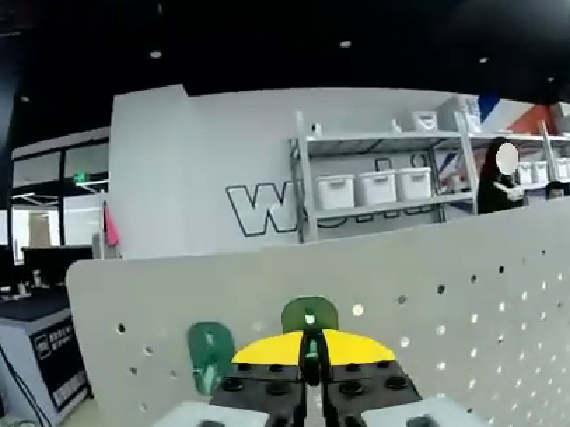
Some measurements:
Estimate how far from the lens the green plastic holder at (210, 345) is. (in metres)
About 0.131 m
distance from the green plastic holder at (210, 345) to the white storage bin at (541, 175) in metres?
About 3.777 m
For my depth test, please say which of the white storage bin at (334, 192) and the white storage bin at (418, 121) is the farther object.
The white storage bin at (418, 121)
